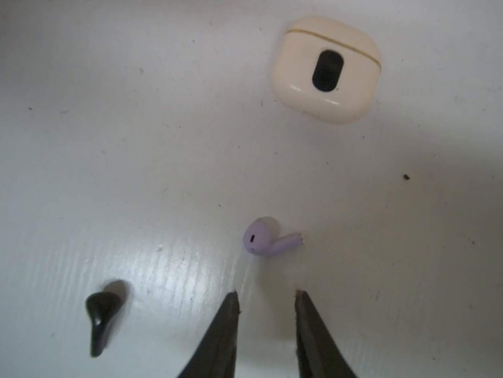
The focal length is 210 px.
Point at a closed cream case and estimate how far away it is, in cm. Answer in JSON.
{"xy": [326, 71], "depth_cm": 10.3}
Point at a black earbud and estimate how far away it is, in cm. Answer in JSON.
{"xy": [101, 313], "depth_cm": 10.4}
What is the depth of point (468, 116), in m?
0.126
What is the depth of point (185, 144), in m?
0.120
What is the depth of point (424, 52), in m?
0.128
